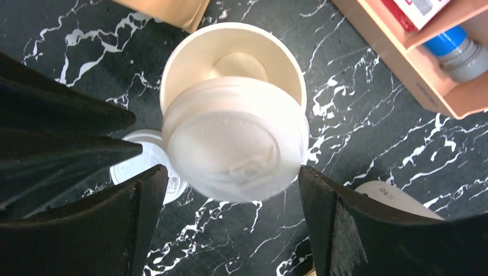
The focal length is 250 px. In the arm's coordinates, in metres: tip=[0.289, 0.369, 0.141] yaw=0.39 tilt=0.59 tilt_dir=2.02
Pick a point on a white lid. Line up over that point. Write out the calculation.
White lid: pixel (153, 156)
Spot straight below the gripper: (231, 170)
Gap right in the image ≈ -0.091 m
Gap up in the image ≈ -0.033 m (measured parallel to the ground, though from here the point appears above the landing spot)
Image right, in the arm's axes = (cos(yaw), sin(yaw)) = (cos(0.39), sin(0.39)) = (0.925, 0.380)
Image up, in the arm's axes = (-sin(yaw), cos(yaw)) = (-0.380, 0.925)
Move = gap right × image right + gap up × image up = -0.091 × (0.925, 0.380) + (-0.033) × (-0.380, 0.925) = (-0.072, -0.065) m
Goal = tip + move = (0.289, 0.369) + (-0.072, -0.065) = (0.217, 0.304) m
Distance to move = √((-0.072)² + (-0.065)²) = 0.097 m
Already lined up (within 0.02 m)? 0.097 ≥ 0.02, so no
